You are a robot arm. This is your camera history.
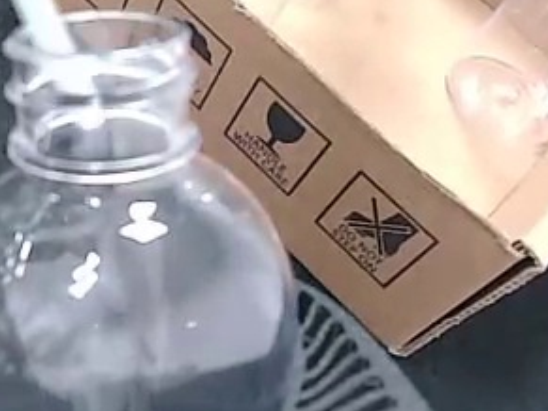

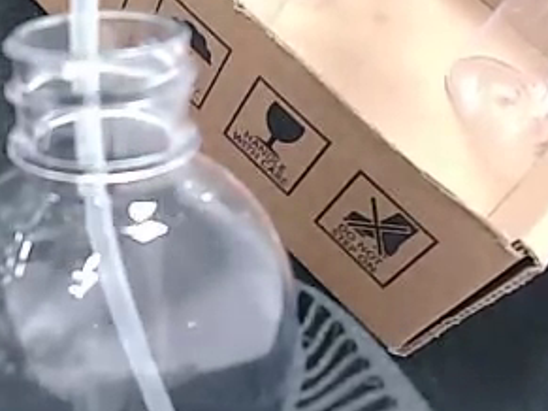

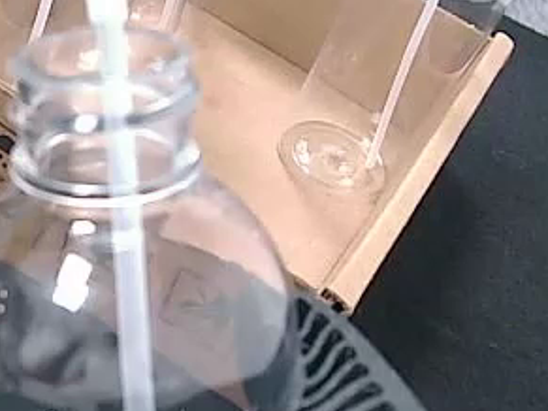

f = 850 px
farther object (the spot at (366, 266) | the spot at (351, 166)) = spot at (351, 166)
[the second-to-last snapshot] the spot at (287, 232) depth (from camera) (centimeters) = 20.3
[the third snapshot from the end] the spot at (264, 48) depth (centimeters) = 18.3
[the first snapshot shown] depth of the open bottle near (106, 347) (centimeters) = 11.3
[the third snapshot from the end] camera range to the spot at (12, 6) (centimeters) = 22.9
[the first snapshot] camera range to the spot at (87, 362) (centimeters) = 11.3
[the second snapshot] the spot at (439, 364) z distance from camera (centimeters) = 22.2
